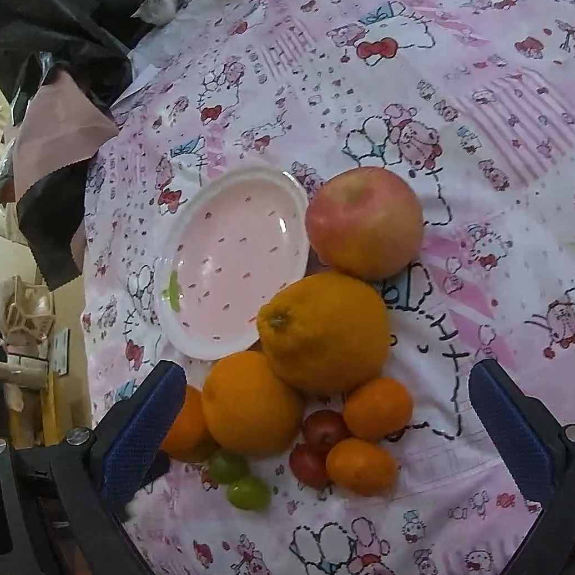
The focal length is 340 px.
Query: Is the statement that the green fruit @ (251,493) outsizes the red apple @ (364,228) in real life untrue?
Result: yes
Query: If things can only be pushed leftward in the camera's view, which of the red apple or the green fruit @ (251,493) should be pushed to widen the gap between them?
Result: the green fruit
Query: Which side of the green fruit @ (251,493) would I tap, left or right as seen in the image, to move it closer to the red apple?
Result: left
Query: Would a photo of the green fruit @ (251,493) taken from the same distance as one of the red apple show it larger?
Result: no
